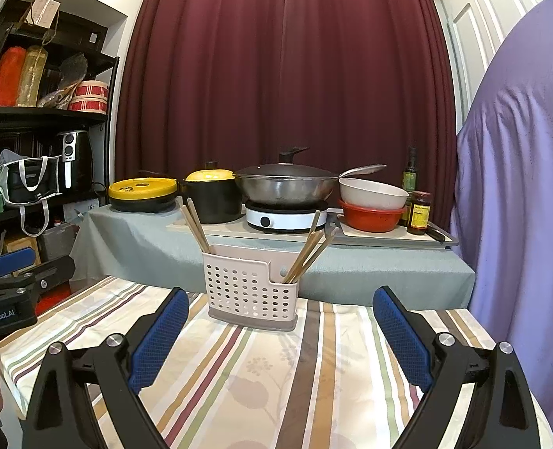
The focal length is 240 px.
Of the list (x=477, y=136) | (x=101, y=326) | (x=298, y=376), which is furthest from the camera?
(x=477, y=136)

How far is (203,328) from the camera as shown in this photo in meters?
0.432

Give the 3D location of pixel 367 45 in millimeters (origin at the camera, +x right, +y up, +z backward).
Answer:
(415, 827, -823)

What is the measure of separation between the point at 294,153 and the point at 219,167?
523mm

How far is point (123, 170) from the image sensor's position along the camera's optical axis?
3.737 ft

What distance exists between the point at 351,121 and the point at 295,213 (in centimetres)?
58.9

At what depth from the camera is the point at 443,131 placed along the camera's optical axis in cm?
72.4

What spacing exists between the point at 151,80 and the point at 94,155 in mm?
516

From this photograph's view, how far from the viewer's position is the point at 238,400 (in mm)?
268

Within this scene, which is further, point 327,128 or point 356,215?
point 327,128

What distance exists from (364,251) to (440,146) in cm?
57.7

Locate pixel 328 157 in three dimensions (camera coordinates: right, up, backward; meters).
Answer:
(0.228, 0.298, -1.019)

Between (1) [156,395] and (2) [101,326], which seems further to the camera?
(2) [101,326]

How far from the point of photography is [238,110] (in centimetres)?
103.6

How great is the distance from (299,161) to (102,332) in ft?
3.158

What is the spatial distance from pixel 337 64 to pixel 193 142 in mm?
790

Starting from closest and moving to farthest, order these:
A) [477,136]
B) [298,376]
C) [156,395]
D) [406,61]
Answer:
[156,395]
[298,376]
[477,136]
[406,61]

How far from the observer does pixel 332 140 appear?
0.994 m

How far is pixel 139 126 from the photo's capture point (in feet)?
3.633

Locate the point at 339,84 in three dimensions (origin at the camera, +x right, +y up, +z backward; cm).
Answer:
(27.8, 63.0, -92.2)

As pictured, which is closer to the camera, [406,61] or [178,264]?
[178,264]

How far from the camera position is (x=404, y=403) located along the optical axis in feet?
0.777

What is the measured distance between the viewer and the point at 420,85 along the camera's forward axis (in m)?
0.760
